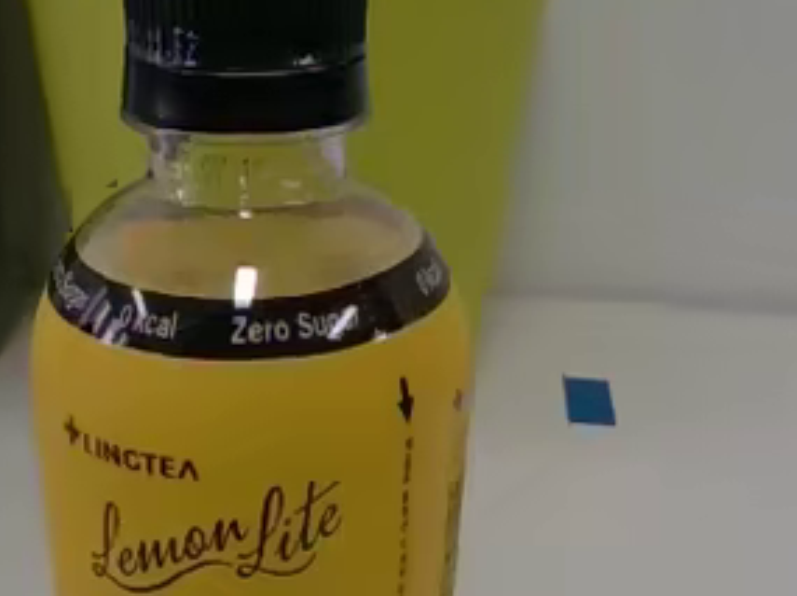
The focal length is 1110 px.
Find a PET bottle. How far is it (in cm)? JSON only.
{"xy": [253, 591], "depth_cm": 13.9}
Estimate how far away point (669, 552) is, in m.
0.36
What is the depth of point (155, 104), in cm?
13.0
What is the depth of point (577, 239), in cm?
52.8
